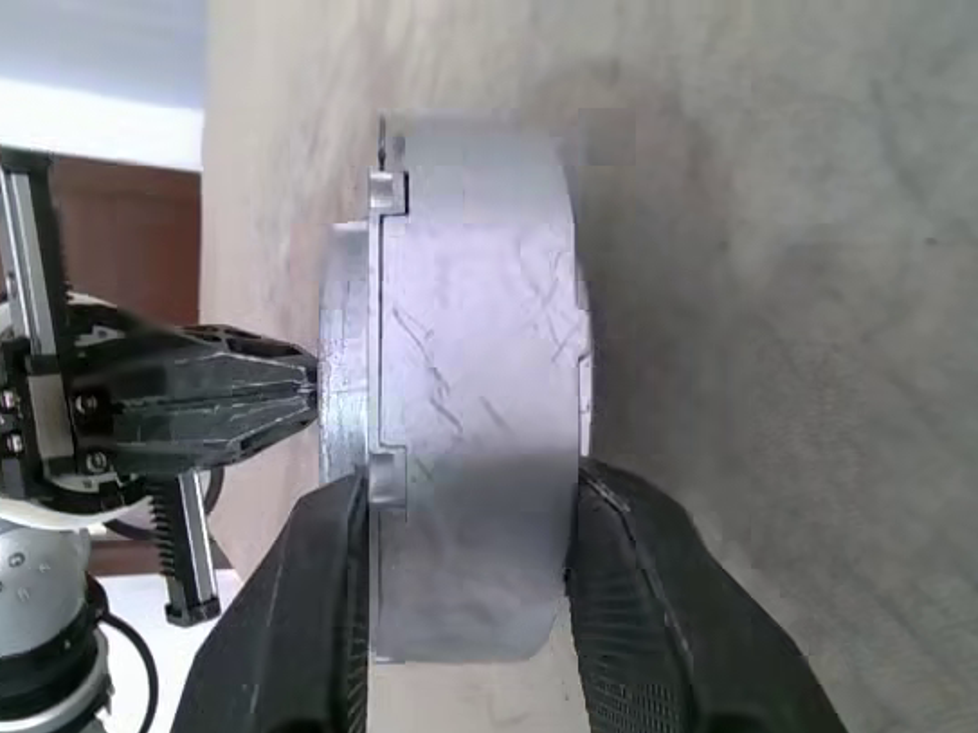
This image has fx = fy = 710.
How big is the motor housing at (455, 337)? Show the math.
Physical size ~ 7.9 cm
Opposite edges: (455, 119), (455, 663)
Size in pixels = 663 - 119 = 544 px
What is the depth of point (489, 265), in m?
0.088
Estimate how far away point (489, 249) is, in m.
0.089
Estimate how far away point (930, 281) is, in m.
0.085
